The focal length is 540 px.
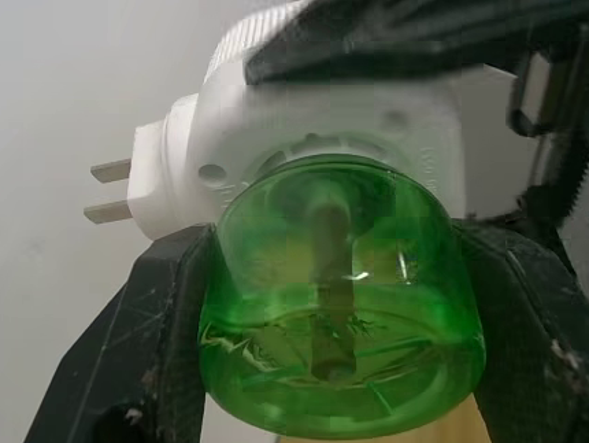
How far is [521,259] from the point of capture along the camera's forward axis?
0.07 meters

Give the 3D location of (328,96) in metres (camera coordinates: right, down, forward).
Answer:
(0.005, -0.021, 0.088)

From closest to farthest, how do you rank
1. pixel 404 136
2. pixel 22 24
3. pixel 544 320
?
pixel 544 320, pixel 404 136, pixel 22 24

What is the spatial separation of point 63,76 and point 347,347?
0.619 ft

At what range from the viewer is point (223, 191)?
100mm

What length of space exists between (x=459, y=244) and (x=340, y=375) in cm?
2.8

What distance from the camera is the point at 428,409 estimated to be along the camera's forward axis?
0.268 ft

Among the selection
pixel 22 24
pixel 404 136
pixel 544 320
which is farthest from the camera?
pixel 22 24

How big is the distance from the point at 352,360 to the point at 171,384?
28mm

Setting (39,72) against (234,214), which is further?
(39,72)

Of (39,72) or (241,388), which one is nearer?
(241,388)

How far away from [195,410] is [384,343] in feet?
0.09

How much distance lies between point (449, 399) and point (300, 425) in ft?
0.07

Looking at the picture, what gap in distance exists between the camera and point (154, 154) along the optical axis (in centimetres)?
11.3

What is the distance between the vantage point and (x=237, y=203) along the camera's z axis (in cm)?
9.1

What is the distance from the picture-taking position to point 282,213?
0.09 m

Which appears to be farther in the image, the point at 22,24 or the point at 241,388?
the point at 22,24

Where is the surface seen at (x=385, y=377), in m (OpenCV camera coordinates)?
(0.013, 0.023, 0.082)

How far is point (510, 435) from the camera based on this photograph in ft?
0.24

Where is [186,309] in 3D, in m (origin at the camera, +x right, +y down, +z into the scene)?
(-0.015, 0.012, 0.074)

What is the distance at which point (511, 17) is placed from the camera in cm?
8.4

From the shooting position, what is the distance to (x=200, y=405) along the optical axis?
79mm

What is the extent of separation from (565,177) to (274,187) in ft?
0.26
